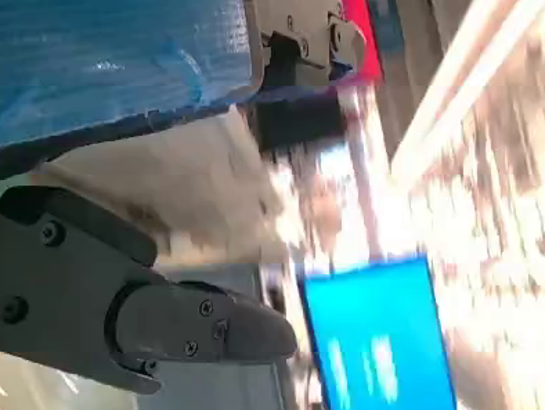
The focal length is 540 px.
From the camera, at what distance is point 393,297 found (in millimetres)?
1303

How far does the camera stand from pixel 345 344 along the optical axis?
1.321 meters

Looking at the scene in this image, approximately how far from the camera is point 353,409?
1.310 meters

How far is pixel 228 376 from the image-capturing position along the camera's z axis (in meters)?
1.178

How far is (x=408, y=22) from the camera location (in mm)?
4684

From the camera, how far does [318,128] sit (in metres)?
2.216

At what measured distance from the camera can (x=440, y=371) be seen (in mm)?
1276

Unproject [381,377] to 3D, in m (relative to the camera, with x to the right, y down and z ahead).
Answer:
(0.263, 0.418, 1.302)

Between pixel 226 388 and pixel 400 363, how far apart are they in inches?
16.79

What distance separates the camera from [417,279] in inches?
50.88

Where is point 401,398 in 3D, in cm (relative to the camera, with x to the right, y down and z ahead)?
(31.1, 46.5, 129.1)

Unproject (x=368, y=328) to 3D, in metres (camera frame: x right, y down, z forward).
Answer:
(0.234, 0.302, 1.312)

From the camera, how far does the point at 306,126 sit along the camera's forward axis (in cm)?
222.2
